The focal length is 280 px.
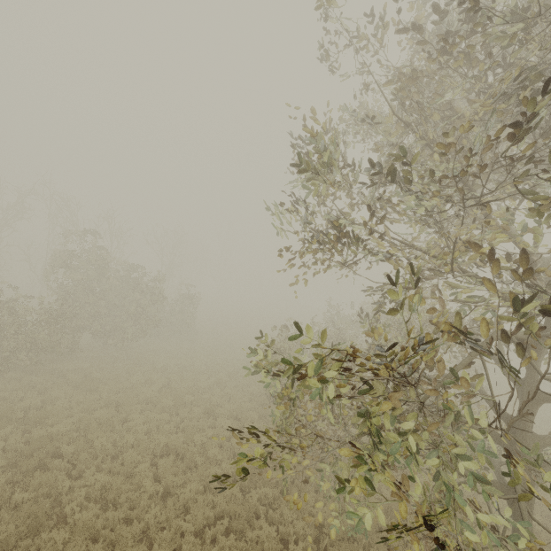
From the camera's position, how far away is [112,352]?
1833cm

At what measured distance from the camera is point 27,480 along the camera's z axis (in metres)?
8.55

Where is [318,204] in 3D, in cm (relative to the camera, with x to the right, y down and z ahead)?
(91, -151, 600)

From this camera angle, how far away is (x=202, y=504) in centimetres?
819

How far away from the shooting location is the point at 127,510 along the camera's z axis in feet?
25.7

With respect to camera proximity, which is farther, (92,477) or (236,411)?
(236,411)

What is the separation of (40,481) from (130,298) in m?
12.0

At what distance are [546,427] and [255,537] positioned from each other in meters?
20.7

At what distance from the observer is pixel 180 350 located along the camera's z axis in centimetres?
2179

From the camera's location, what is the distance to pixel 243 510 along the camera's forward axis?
26.2 ft

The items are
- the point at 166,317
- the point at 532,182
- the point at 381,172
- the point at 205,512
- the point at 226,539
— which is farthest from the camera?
the point at 166,317

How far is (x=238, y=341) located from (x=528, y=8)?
2528 centimetres

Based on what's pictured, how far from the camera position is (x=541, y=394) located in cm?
664

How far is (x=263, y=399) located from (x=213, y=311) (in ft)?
89.6

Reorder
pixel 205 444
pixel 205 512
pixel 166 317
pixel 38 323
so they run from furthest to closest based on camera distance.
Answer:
pixel 166 317
pixel 38 323
pixel 205 444
pixel 205 512

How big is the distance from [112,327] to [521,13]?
2164cm

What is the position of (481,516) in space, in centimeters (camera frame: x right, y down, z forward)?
(255, 297, 350)

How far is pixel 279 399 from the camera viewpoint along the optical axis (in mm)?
4613

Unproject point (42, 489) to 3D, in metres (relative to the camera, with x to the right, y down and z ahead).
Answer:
(-6.41, 5.88, 7.86)

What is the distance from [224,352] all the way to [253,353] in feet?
59.9

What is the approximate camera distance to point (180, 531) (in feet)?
23.8

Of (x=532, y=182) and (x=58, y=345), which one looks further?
(x=58, y=345)
